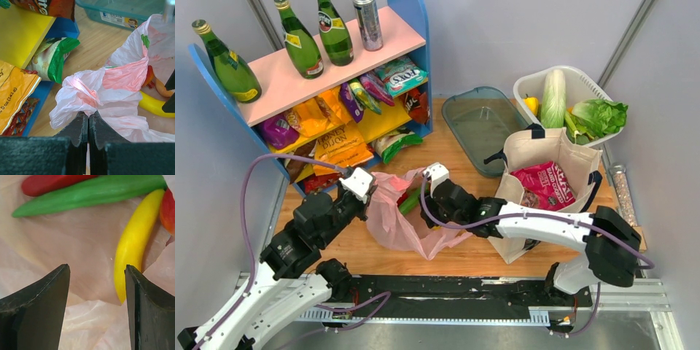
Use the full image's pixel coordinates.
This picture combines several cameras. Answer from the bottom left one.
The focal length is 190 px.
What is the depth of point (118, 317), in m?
0.25
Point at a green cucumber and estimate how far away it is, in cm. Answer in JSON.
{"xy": [93, 190], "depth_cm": 24.2}
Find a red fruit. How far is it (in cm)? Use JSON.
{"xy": [169, 209], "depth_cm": 19.3}
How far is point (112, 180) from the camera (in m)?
0.23
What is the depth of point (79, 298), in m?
0.26
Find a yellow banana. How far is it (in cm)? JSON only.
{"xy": [135, 239], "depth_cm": 21.8}
